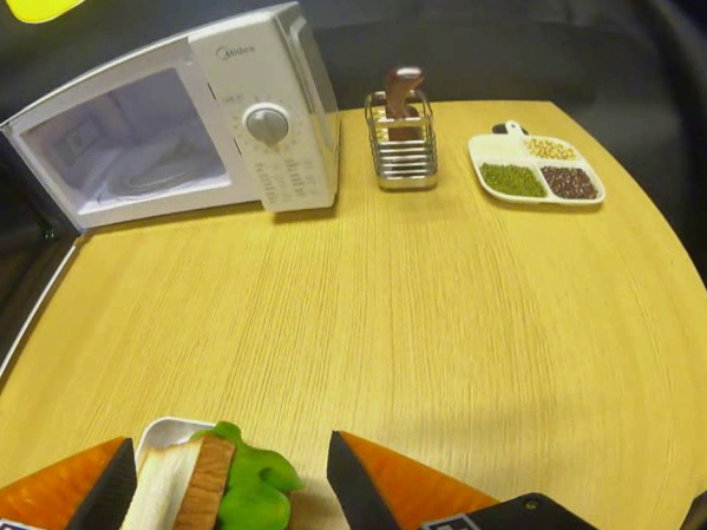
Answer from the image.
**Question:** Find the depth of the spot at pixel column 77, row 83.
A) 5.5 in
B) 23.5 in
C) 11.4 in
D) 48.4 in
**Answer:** C

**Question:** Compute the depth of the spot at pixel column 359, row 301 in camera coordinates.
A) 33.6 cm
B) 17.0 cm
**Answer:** A

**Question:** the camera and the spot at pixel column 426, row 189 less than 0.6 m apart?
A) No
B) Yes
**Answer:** B

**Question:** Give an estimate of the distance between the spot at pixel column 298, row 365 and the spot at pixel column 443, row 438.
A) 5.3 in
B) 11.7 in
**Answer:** A

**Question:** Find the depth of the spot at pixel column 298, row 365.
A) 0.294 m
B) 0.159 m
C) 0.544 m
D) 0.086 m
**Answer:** A

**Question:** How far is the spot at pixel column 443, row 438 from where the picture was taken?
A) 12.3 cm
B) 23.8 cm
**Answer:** B

